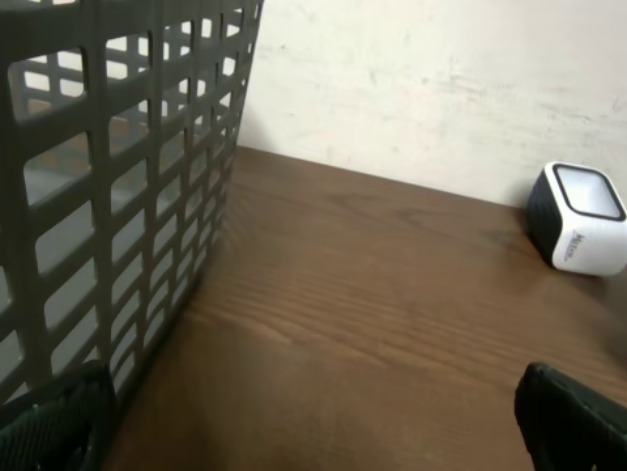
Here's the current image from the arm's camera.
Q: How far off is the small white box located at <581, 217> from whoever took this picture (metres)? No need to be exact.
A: 0.46 m.
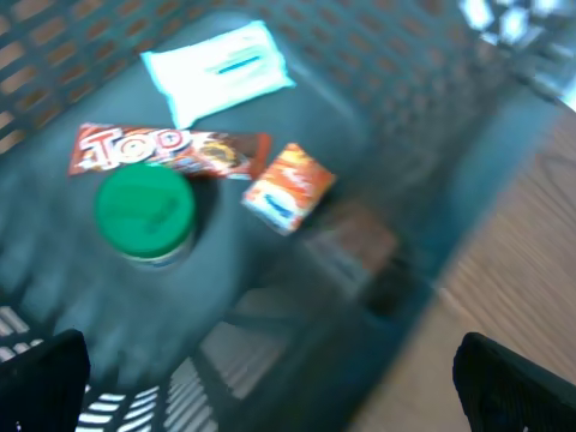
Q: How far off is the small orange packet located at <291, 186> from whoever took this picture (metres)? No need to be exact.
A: 0.35 m.
